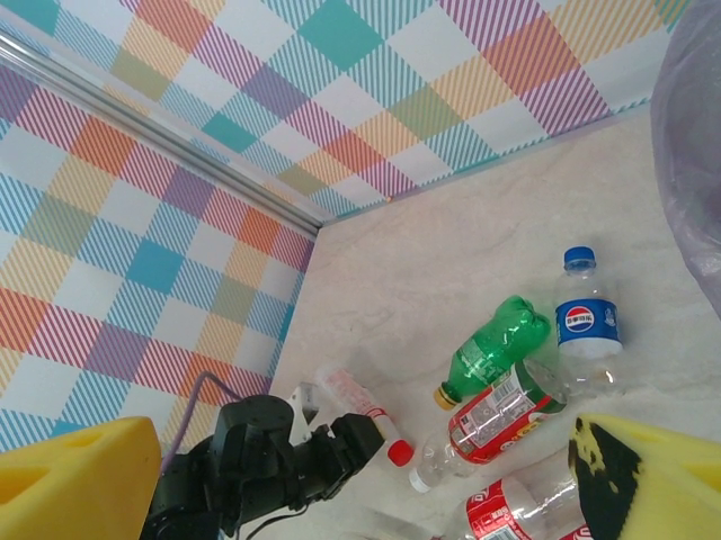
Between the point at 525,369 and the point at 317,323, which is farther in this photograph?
the point at 317,323

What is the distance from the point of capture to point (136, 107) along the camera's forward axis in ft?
2.772

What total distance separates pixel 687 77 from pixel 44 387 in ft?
2.915

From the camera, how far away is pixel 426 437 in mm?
576

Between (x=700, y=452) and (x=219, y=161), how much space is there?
3.212 ft

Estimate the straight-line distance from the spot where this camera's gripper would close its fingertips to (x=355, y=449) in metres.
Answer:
0.438

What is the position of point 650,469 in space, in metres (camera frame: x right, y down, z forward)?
(0.045, 0.031, 0.067)

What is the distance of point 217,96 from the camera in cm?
75.9

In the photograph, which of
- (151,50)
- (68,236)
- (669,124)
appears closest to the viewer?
(669,124)

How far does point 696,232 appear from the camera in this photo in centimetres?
16.9

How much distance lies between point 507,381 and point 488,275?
0.659ft

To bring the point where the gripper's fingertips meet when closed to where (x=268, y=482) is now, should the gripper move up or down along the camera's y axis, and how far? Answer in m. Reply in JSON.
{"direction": "down", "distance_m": 0.174}

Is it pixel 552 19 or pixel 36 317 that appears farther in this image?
pixel 36 317

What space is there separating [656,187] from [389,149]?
0.417 metres

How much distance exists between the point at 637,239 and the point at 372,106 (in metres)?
0.418

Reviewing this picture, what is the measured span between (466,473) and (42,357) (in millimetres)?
689

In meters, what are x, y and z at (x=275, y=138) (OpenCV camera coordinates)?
(-0.150, -0.250, 0.832)

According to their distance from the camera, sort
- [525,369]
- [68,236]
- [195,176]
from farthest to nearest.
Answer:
[195,176] → [68,236] → [525,369]

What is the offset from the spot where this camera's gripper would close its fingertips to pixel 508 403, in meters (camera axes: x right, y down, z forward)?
(0.150, 0.096, 0.344)

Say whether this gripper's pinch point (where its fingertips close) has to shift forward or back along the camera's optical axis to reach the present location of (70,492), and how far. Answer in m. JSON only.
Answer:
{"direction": "back", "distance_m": 0.026}

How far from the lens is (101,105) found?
0.818 meters

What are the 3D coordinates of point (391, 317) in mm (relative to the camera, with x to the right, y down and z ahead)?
(59, 76, 727)

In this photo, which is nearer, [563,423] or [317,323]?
[563,423]

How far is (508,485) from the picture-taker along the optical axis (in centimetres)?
41.5

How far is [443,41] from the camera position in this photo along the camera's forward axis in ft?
1.825

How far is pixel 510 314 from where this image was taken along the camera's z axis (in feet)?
1.619

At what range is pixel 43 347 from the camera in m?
0.728
